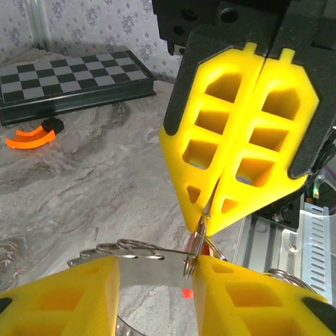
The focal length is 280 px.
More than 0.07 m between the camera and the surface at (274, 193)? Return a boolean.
True
